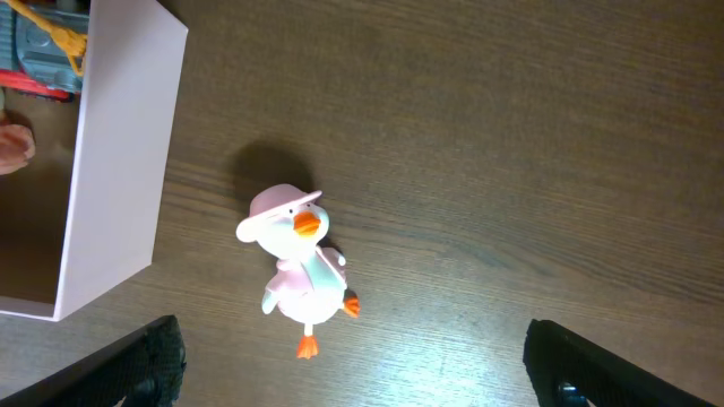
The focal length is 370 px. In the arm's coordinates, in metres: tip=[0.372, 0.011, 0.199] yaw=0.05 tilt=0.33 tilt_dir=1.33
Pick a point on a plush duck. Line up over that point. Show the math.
Plush duck: pixel (285, 224)
Where the gripper would land: (334, 217)
Gap right in the image ≈ -0.035 m
Gap up in the image ≈ 0.003 m
Image right, in the arm's axes = (cos(yaw), sin(yaw)) = (cos(0.05), sin(0.05)) = (0.999, 0.050)
Image up, in the arm's axes = (-sin(yaw), cos(yaw)) = (-0.050, 0.999)
Move = gap right × image right + gap up × image up = -0.035 × (0.999, 0.050) + 0.003 × (-0.050, 0.999) = (-0.035, 0.001) m
New position = tip + move = (0.372, 0.011) + (-0.035, 0.001) = (0.337, 0.012) m
Distance to move = √((-0.035)² + 0.001²) = 0.035 m
Lined up before moving (within 0.02 m)? 0.035 ≥ 0.02, so no
